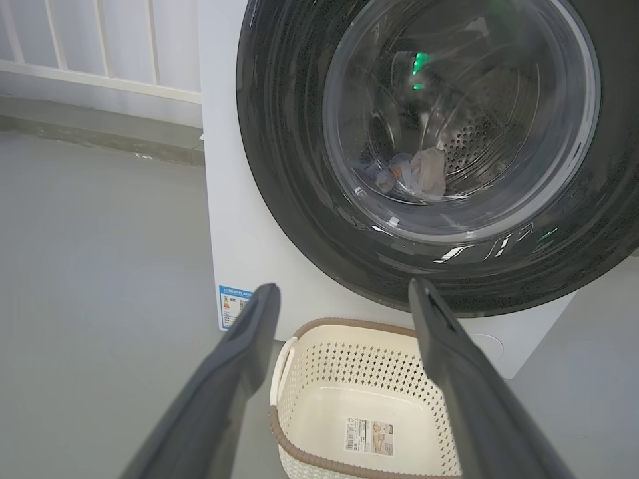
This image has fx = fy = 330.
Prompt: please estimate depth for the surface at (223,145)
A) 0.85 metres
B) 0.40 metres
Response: B

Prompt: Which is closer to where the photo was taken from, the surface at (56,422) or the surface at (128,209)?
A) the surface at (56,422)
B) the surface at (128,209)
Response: A

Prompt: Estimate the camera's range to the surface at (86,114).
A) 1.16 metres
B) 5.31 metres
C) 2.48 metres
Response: A

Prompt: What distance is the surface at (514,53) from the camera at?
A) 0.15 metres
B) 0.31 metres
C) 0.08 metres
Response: B

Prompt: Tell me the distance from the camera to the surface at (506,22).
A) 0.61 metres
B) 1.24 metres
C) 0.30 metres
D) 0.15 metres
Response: C

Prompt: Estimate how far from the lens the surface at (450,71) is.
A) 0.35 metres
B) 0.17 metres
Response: A

